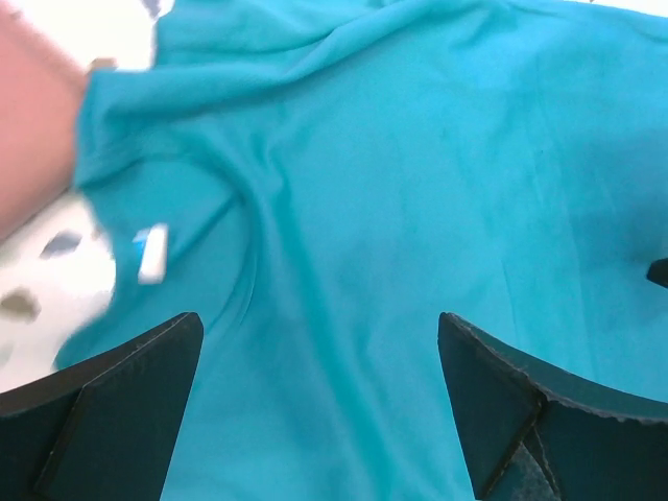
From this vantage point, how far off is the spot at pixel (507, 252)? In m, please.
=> 0.301 meters
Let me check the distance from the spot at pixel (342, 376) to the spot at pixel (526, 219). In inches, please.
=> 7.1 inches
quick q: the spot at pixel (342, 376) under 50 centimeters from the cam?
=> yes
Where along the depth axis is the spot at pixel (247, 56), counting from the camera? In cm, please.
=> 24.7 centimeters
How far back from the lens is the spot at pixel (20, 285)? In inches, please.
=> 8.6 inches
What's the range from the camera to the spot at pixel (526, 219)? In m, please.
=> 0.307 meters
